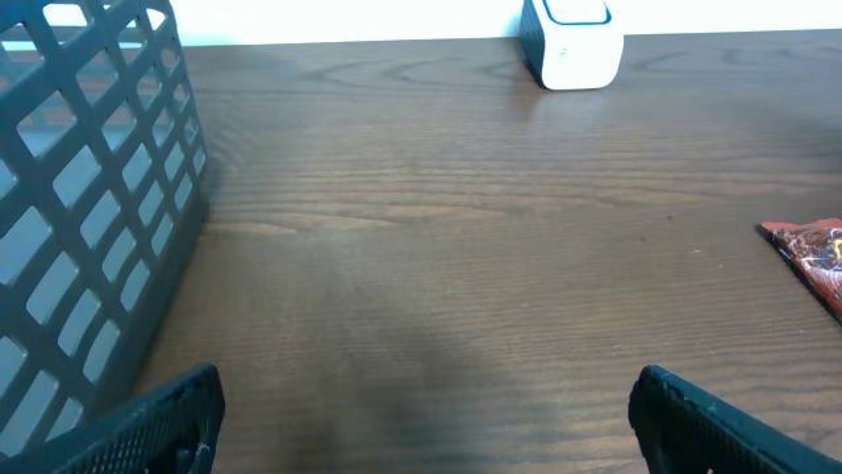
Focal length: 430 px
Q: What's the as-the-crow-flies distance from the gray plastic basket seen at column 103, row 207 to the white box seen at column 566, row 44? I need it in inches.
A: 16.5
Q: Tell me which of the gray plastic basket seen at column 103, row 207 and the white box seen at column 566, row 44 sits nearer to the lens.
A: gray plastic basket
